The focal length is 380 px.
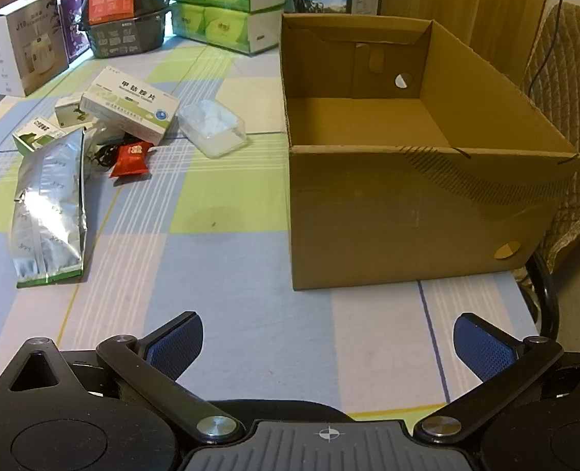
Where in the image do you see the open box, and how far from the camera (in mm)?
[433,197], 239 mm

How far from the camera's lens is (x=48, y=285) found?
0.307 metres

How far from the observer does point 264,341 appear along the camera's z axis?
276 millimetres

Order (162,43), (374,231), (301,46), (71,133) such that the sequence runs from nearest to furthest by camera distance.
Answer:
(374,231)
(71,133)
(301,46)
(162,43)

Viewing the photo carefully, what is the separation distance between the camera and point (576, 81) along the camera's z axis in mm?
591

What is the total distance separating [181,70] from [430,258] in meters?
0.552

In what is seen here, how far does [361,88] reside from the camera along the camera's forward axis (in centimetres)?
52.1

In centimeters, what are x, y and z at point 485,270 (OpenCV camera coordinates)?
(17.0, 3.1, 30.5)

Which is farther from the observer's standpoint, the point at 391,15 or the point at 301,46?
the point at 391,15

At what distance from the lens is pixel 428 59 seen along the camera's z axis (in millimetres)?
484

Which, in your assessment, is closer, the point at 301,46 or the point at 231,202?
the point at 231,202

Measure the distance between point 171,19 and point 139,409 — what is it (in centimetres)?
88.8

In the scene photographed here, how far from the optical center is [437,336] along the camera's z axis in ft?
0.891

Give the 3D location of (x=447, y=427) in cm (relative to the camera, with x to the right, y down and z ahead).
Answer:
(2.6, 3.3, 5.5)

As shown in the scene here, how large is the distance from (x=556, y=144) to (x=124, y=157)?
1.419 feet

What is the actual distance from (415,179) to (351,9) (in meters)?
0.535

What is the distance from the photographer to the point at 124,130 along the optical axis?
17.63 inches

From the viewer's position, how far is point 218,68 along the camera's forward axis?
0.624m
